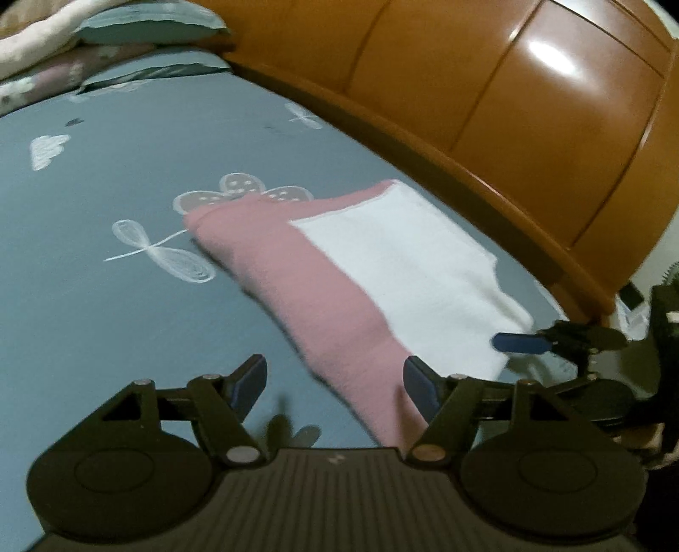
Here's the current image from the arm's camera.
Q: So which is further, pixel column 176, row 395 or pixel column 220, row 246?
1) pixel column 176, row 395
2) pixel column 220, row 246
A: 2
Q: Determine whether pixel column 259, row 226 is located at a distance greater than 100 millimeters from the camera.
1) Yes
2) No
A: 1
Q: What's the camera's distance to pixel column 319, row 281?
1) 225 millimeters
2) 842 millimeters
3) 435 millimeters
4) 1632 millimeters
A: 1
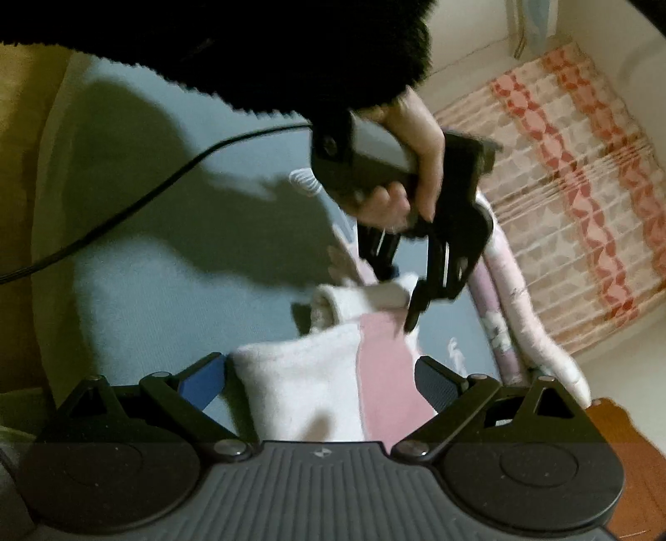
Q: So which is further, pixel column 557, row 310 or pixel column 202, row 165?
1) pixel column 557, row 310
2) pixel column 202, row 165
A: 1
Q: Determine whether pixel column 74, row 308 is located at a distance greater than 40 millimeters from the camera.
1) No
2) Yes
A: 2
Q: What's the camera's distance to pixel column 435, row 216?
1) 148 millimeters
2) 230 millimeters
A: 2
